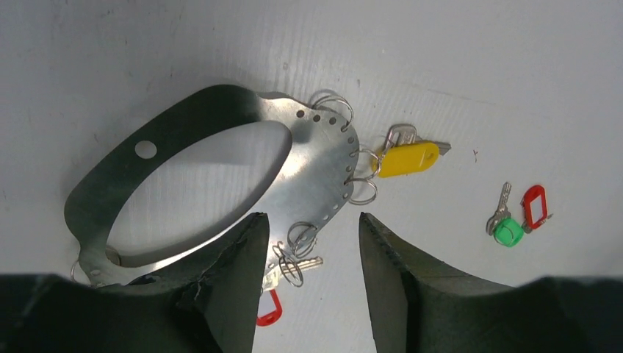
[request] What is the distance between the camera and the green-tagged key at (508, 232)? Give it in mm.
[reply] 301 mm.
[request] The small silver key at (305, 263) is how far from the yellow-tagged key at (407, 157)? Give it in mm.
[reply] 99 mm.
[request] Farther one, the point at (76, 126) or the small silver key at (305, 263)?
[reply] The small silver key at (305, 263).
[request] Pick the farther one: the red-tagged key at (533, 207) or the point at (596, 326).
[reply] The red-tagged key at (533, 207).
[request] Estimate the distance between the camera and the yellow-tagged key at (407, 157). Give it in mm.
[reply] 206 mm.
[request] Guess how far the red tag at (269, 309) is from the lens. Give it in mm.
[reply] 228 mm.
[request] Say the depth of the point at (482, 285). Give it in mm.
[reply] 67 mm.
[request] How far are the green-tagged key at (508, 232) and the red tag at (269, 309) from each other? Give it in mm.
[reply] 232 mm.
